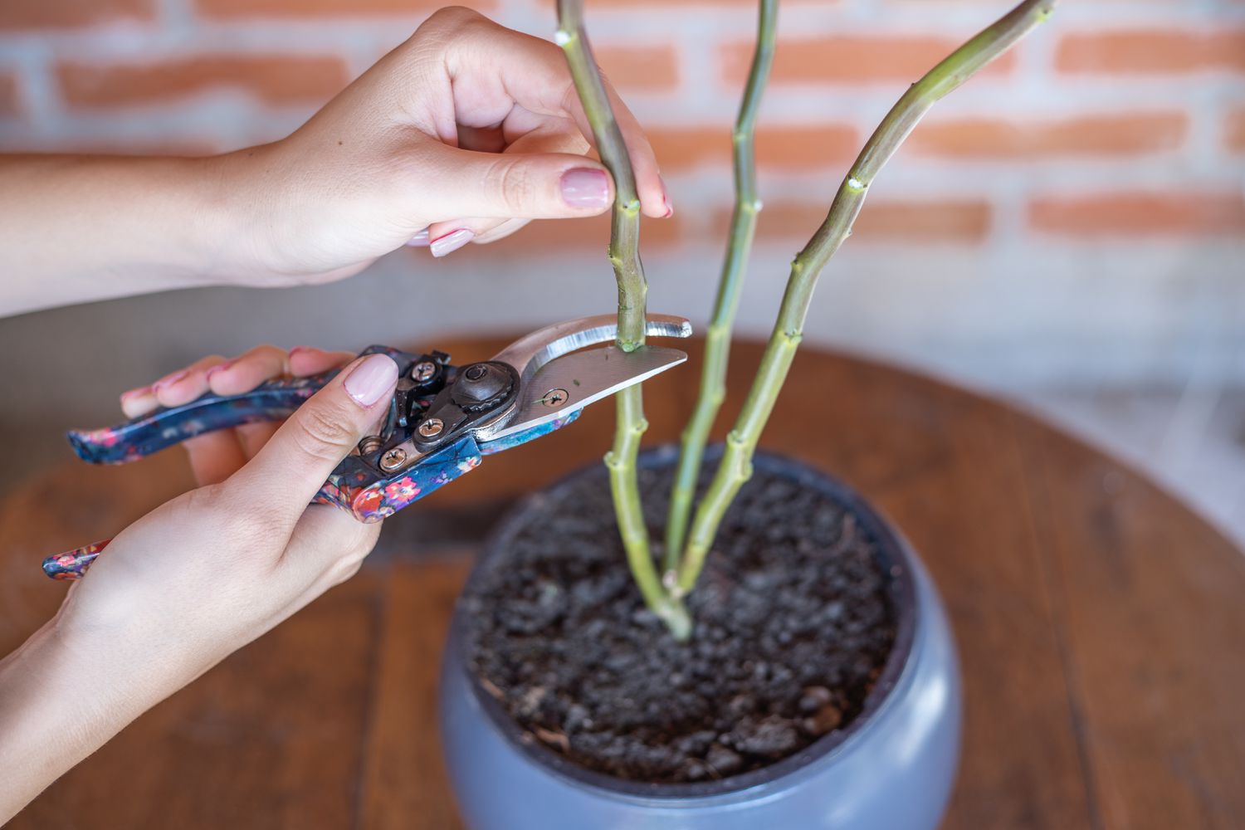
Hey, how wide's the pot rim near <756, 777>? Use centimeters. 16.4
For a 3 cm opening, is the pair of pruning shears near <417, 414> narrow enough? no
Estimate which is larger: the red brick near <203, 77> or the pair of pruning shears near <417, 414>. pair of pruning shears
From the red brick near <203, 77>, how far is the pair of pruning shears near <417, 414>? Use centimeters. 55.1
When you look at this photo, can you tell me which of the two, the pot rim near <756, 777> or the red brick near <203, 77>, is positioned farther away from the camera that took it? red brick
